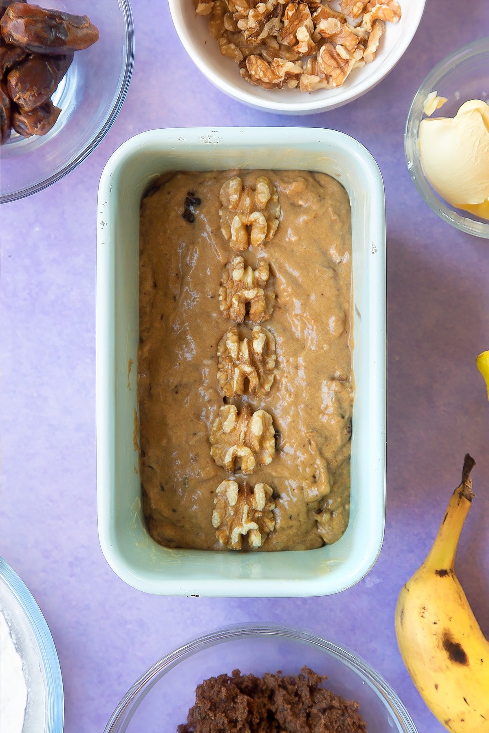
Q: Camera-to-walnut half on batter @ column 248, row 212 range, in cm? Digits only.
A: 45
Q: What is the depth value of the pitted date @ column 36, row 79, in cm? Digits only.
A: 44
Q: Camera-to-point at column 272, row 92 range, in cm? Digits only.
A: 47
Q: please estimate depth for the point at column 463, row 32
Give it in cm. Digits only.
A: 50
